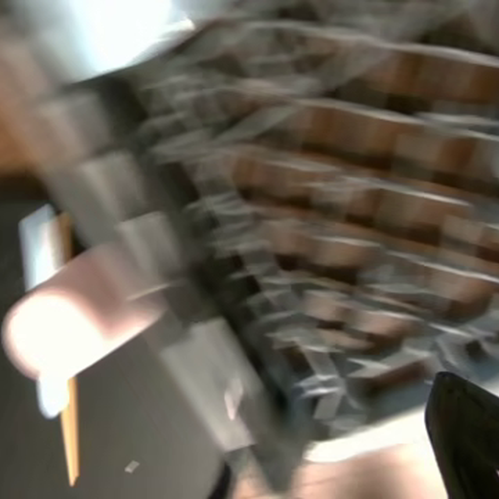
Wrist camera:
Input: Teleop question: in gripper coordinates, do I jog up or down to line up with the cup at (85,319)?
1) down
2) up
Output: 1
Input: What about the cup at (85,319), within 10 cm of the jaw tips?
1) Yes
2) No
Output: 2
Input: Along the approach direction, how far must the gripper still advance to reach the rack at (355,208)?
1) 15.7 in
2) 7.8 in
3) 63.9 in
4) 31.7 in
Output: 2
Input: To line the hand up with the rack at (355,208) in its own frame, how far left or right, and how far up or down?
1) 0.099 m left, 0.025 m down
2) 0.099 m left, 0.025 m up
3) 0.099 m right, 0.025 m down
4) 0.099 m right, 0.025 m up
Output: 3
